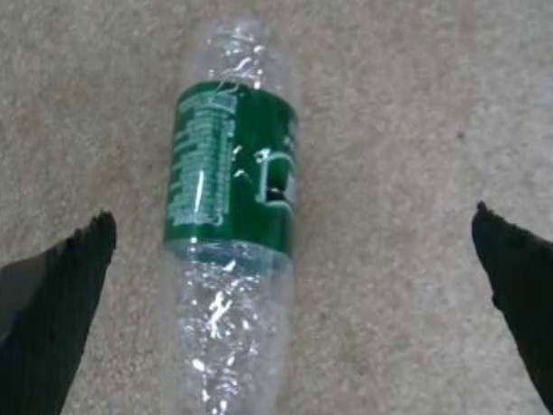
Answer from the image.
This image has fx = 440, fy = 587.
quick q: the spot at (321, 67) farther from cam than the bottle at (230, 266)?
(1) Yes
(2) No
1
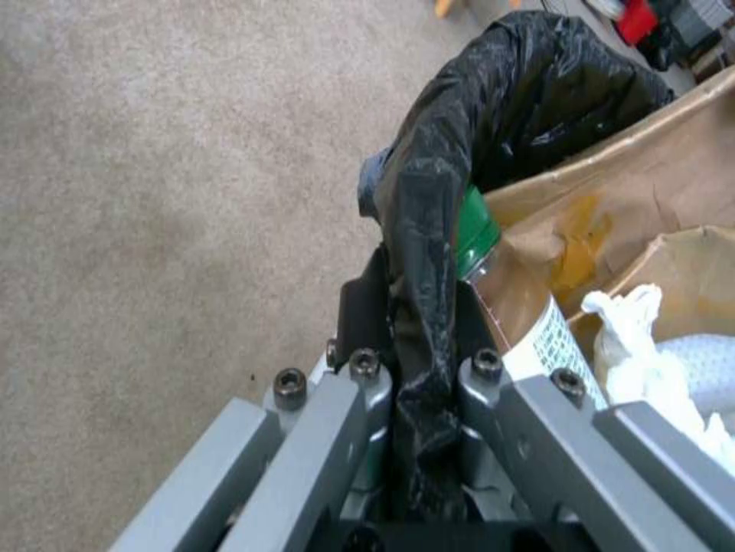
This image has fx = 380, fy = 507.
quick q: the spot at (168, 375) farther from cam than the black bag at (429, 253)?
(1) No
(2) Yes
2
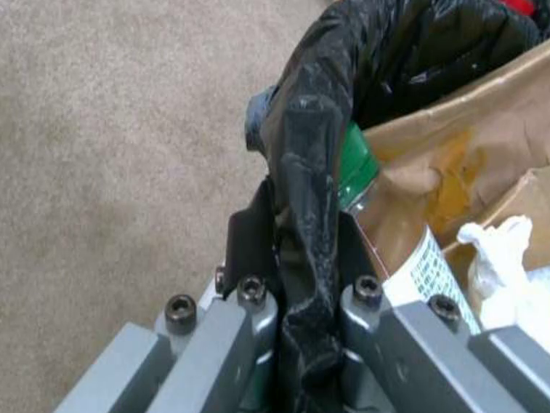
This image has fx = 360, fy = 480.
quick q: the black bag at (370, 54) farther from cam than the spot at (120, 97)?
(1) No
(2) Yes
1
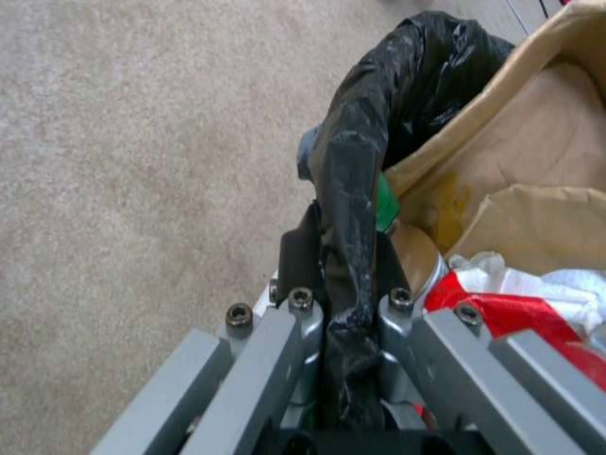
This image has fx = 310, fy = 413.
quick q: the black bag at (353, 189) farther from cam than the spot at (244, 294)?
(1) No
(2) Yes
1
